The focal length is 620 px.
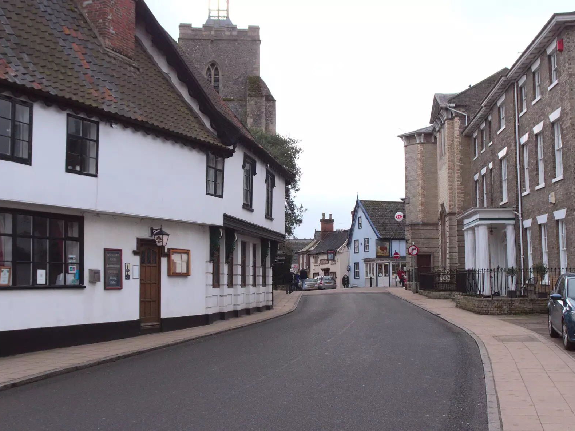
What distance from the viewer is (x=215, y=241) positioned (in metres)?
19.9

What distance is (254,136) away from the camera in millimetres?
48433

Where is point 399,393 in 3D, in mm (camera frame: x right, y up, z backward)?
(1552, -2476, -8589)

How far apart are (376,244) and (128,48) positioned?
168 feet

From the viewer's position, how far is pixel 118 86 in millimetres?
16383

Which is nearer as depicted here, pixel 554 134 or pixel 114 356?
pixel 114 356

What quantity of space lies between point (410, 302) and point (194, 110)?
1608 centimetres

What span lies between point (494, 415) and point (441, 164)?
116 feet

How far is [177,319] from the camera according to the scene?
18244 millimetres

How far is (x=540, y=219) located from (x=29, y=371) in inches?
731

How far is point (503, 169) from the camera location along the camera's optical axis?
92.8ft

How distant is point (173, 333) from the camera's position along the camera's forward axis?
1706 centimetres

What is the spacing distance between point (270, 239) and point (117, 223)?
38.8 feet

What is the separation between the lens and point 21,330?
1301cm

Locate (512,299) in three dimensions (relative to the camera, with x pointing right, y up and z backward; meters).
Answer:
(7.68, -2.88, -21.03)

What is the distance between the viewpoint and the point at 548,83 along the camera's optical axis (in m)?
21.9

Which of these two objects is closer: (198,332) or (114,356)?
(114,356)

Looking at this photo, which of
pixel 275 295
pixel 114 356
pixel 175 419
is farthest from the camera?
pixel 275 295

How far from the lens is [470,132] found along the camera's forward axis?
3546 centimetres

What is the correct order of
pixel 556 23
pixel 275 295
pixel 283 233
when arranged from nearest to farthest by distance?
1. pixel 556 23
2. pixel 283 233
3. pixel 275 295

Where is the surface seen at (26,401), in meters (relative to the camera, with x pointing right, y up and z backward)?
(-3.59, -2.56, -8.49)

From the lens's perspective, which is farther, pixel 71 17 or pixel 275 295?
pixel 275 295

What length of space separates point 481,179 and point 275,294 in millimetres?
15404
